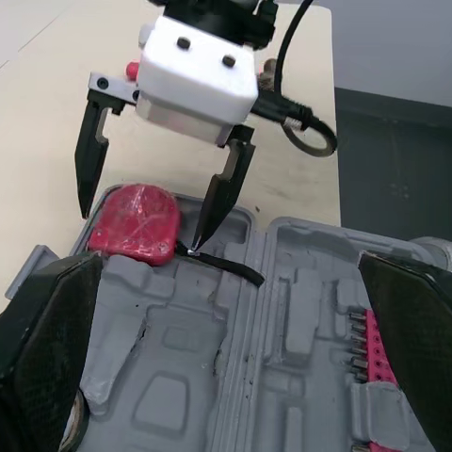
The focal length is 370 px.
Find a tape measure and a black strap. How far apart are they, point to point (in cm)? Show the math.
Tape measure: at (132, 218), depth ≈ 26.6 cm
Black strap: at (226, 266), depth ≈ 25.0 cm
Difference in the image plane ≈ 7.4 cm
Depth difference = 26.6 − 25.0 = 1.6 cm
Distance = √(difference in the image plane² + depth difference²) = √(7.4² + 1.6²) = 7.6 cm
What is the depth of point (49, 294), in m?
0.07
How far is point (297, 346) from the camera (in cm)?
22.0
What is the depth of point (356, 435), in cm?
19.4
